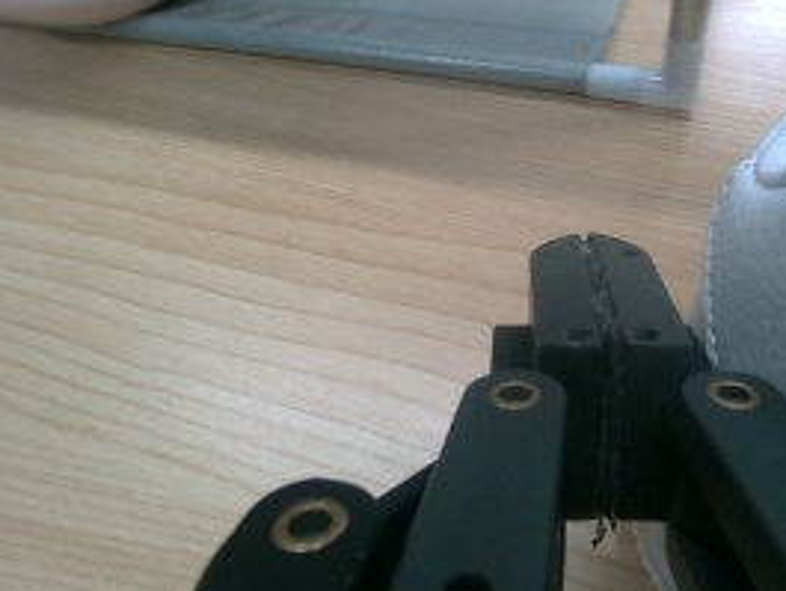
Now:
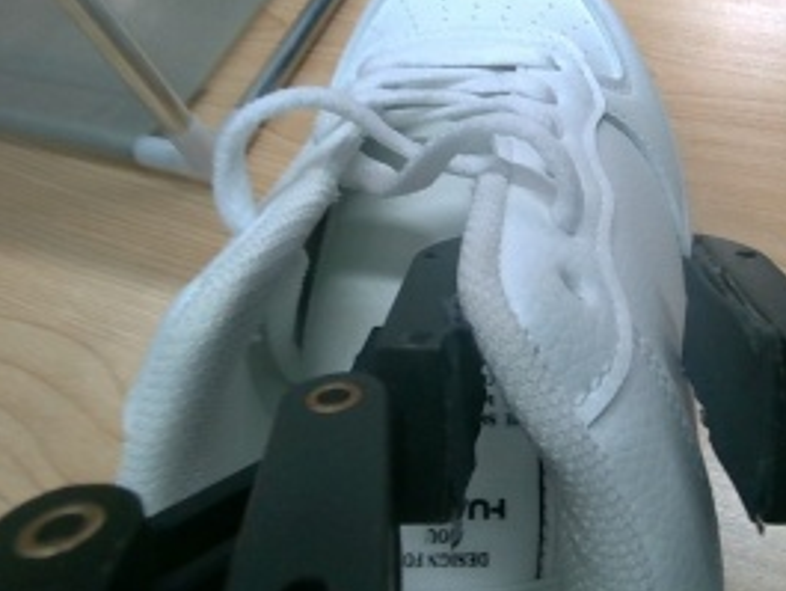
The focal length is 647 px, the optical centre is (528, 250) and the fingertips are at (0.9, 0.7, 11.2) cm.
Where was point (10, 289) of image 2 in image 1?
[482, 219]
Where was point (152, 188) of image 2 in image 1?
[604, 119]
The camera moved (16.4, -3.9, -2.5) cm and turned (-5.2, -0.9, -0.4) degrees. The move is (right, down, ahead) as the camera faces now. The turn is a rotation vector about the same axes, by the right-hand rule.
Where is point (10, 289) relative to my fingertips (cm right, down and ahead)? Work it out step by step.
Match in image 1: (482, 219)
Lens distortion: small
Without the rotation = (482, 219) rotated by (5.2, 0.9, 0.4) degrees = (492, 159)
Shift in x = 492 - 10 = 482 px
Pixels from centre = 492 - 528 = -36 px
Depth = (focal length * move right - pixels from centre * move ahead) / shift = (647 * 16.4 - (-36) * (-2.5)) / 482 = (10610.8 - 90) / 482 = 10520.8 / 482 = 21.8 cm
Right of the camera ≈ -17.7 cm
Down from the camera ≈ 1.3 cm
From the fingertips = (right, down, depth) - fingertips = (-17.7, 1.3, 21.8) - (0.9, 0.7, 11.2) = (-18.6, 0.6, 10.6) cm
If I closed now, would that point be between the fingertips? no
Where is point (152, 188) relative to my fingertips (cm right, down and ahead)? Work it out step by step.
Match in image 1: (604, 119)
Lens distortion: small
Without the rotation = (604, 119) rotated by (5.2, 0.9, 0.4) degrees = (617, 57)
Shift in x = 617 - 152 = 465 px
Pixels from centre = 617 - 528 = 89 px
Depth = (focal length * move right - pixels from centre * move ahead) / shift = (647 * 16.4 - 89 * (-2.5)) / 465 = (10610.8 - (-222.5)) / 465 = 10833.3 / 465 = 23.3 cm
Right of the camera = (x - centre x) * depth / focal length = (152 - 528) * 23.3 / 647 = -13.5 cm
Down from the camera = (y - centre y) * depth / focal length = (188 - 250) * 23.3 / 647 = -2.2 cm
From the fingertips = (right, down, depth) - fingertips = (-13.5, -2.2, 23.3) - (0.9, 0.7, 11.2) = (-14.4, -2.9, 12.1) cm
If I closed now, would that point be between the fingertips? no
